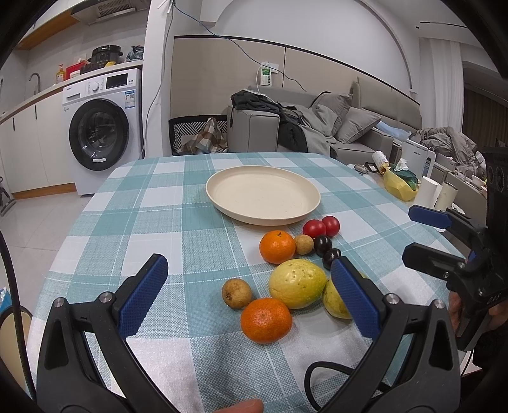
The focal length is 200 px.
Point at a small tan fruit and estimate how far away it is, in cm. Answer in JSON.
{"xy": [304, 244], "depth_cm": 22.2}
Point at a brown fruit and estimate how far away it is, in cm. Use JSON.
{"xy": [237, 293], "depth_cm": 15.6}
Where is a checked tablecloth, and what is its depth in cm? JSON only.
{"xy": [152, 203], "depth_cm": 31.1}
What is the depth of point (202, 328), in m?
0.141
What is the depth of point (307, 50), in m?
1.497
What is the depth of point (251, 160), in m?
0.534
